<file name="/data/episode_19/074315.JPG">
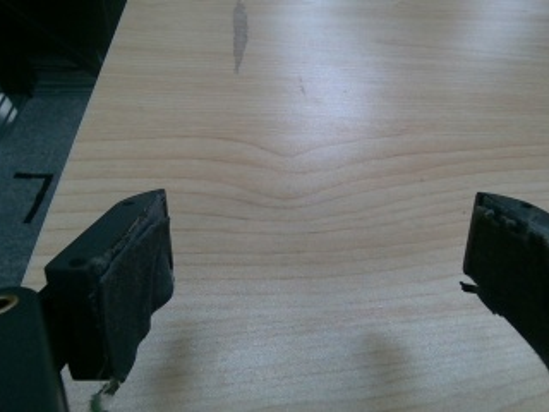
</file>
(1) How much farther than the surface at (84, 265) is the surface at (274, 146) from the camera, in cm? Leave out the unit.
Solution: 10.4
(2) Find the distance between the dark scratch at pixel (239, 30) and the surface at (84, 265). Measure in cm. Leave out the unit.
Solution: 20.7
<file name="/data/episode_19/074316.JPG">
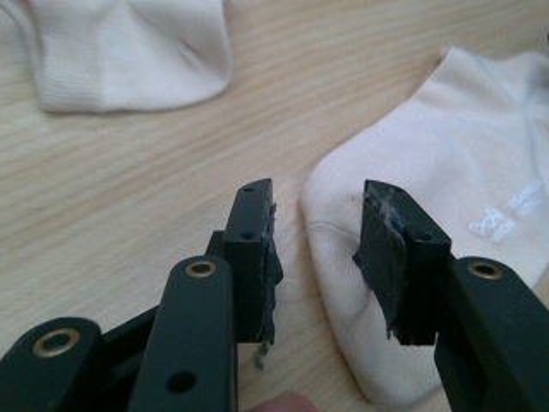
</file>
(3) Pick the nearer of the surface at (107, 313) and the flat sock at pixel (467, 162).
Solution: surface at (107, 313)
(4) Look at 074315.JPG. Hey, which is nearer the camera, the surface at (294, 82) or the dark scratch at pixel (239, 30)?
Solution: surface at (294, 82)
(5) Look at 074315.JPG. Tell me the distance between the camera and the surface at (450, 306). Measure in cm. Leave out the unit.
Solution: 12.4
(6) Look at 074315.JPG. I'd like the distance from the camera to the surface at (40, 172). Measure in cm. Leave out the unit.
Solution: 105.8
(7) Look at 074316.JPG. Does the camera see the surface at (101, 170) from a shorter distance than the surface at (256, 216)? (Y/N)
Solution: N
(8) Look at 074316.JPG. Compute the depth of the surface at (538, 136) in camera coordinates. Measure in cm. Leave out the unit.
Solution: 16.2
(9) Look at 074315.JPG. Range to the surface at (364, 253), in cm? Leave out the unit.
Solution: 13.5
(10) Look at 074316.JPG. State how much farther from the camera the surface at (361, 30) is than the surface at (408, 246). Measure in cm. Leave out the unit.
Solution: 11.6
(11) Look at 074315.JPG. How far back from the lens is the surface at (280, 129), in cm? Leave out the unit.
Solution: 17.5
